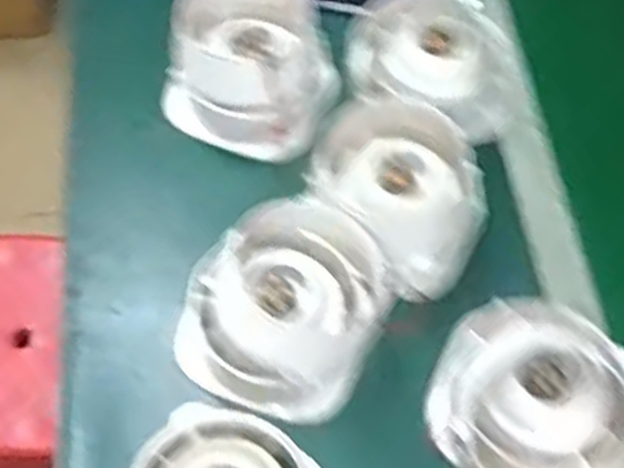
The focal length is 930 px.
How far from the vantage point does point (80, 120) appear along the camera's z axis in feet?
2.849

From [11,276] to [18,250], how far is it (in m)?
0.039

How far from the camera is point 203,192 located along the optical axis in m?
0.814

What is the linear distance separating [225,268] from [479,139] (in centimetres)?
28.9

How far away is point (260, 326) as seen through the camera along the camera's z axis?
0.694 metres

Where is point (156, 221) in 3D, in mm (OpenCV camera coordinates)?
(-135, -11, 799)

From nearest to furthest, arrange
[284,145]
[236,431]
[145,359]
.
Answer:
[236,431]
[145,359]
[284,145]

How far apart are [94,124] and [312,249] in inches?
10.71

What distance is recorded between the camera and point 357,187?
2.431ft

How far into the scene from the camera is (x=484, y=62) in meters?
0.803

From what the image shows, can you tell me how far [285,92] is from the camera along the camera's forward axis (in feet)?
2.640

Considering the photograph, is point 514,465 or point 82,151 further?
point 82,151

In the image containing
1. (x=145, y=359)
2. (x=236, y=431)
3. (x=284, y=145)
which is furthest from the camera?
(x=284, y=145)

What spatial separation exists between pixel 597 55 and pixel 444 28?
55.1 cm

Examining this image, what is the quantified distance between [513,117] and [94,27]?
420mm

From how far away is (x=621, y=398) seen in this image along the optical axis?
0.678 meters

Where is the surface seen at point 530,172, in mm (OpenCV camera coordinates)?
(196, -56, 844)

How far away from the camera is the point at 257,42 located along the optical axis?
0.811 m

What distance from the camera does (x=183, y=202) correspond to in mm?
809

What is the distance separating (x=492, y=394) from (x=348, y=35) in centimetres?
35.7

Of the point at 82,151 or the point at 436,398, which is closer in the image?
the point at 436,398

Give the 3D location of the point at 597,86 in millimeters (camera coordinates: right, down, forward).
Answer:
(392, -203, 1287)

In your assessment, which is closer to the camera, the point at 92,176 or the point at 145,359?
the point at 145,359
